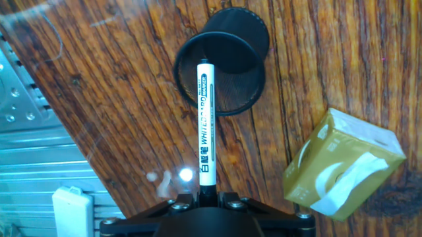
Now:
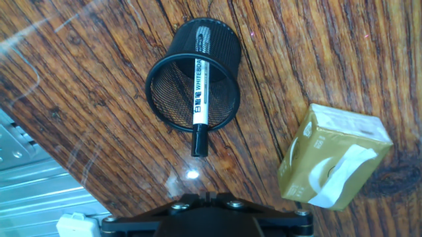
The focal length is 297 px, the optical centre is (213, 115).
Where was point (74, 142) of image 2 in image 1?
[89, 113]
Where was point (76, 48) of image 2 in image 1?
[111, 17]
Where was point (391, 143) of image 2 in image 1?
[404, 157]
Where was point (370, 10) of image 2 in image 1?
[405, 23]
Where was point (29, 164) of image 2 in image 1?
[39, 129]
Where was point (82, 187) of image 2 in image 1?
[86, 161]
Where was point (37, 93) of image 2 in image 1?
[63, 57]
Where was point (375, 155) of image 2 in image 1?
[386, 166]
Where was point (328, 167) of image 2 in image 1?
[336, 172]
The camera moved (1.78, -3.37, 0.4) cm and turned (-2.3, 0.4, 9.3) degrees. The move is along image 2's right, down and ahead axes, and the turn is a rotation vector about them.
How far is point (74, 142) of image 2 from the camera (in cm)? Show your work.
Match in image 1: (89, 113)
Lens distortion: small
Corrected for the turn = (89, 113) rotated by (2.3, -0.4, -9.3) degrees = (87, 121)
Shift in y = 121 - 142 = -21 px
Pixels from centre = 121 - 115 = 6 px
Depth = (focal length * move down - pixels from centre * move ahead) / shift = (297 * (-3.37) - 6 * 0.4) / (-21) = (-1000.89 - 2.4) / (-21) = -1003.29 / (-21) = 47.8 cm
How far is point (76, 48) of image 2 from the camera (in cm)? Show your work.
Match in image 1: (111, 17)
Lens distortion: small
Corrected for the turn = (111, 17) rotated by (2.3, -0.4, -9.3) degrees = (92, 22)
Shift in y = 22 - 48 = -26 px
Pixels from centre = 22 - 115 = -93 px
Depth = (focal length * move down - pixels from centre * move ahead) / shift = (297 * (-3.37) - (-93) * 0.4) / (-26) = (-1000.89 - (-37.2)) / (-26) = -963.69 / (-26) = 37.1 cm
